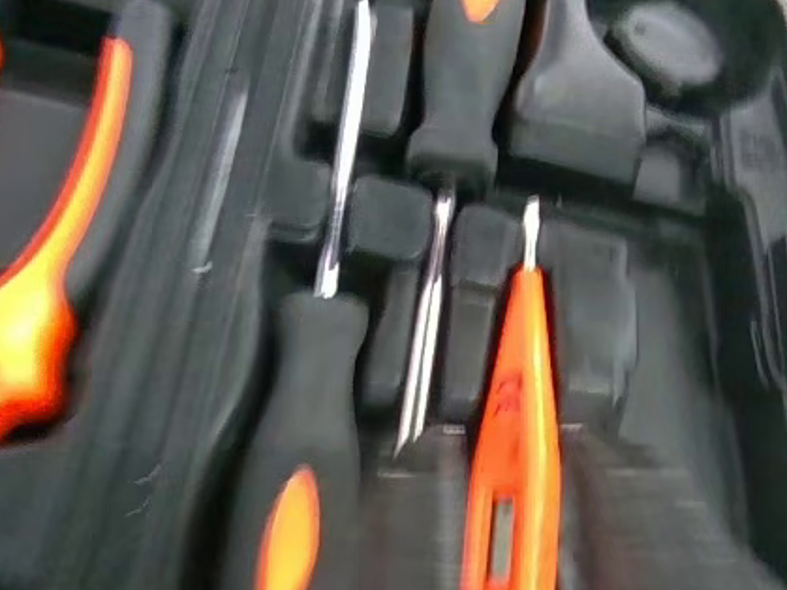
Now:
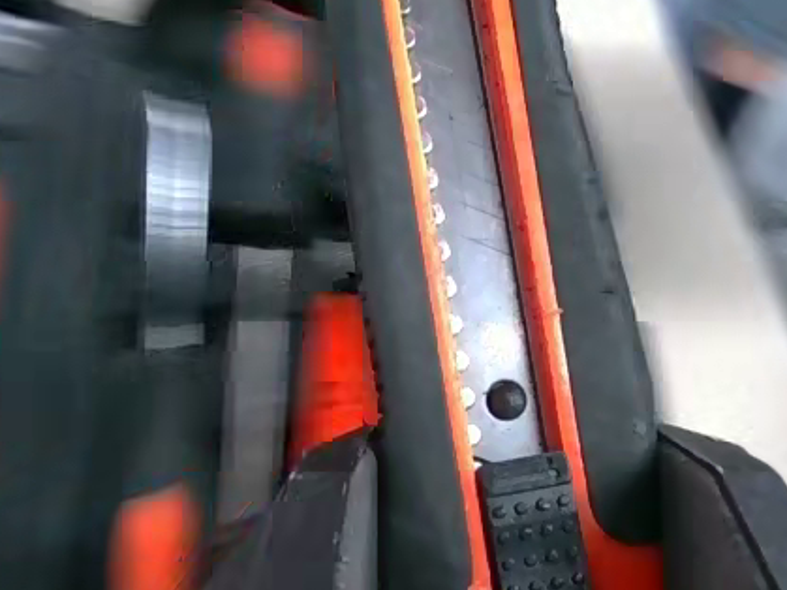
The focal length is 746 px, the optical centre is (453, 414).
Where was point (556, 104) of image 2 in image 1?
moved
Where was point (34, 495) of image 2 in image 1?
[137, 451]
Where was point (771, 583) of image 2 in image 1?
on the gripper
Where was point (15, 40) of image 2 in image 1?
out of view
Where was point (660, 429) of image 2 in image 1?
on the gripper
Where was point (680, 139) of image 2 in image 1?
out of view
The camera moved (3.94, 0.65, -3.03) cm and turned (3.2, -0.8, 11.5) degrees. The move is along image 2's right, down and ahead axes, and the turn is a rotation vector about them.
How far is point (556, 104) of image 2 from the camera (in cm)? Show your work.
Same point in image 1: it moved, so can't triangulate
Depth ≈ 10.6 cm
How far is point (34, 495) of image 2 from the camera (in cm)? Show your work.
Same point in image 1: (137, 451)
Lens distortion: small
With the camera's turn undone = (137, 451) rotated by (-3.2, 0.8, -11.5) degrees = (165, 554)
Disparity in x = 165 − 34 = 131 px
Pixels from centre = 165 − 453 = -288 px
Depth = (focal length × move right − pixels from centre × move ahead) ÷ disparity = (746 × 3.94 − (-288) × (-3.03)) ÷ 131 = (2939.24 − 872.64) ÷ 131 = 2066.6 ÷ 131 = 15.8 cm
